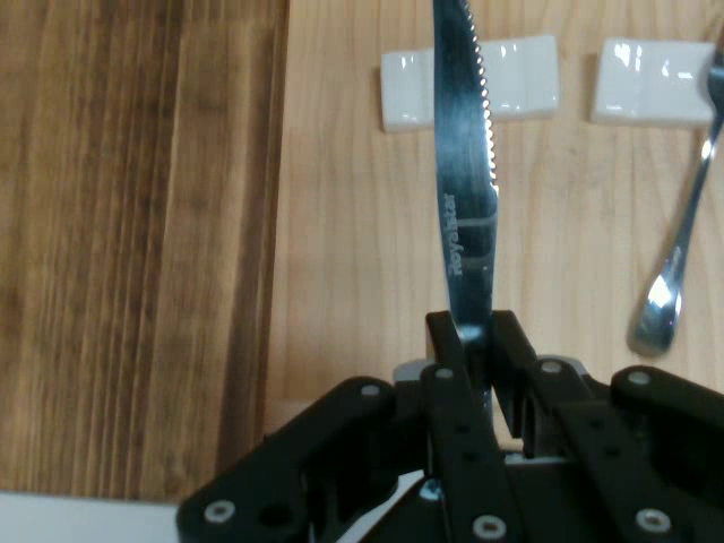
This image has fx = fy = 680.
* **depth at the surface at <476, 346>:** 7.5 inches.
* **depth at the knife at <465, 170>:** 7.1 inches.
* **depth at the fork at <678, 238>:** 14.8 inches.
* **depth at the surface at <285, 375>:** 15.8 inches.
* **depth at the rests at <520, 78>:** 15.4 inches.
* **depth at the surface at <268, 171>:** 12.3 inches.
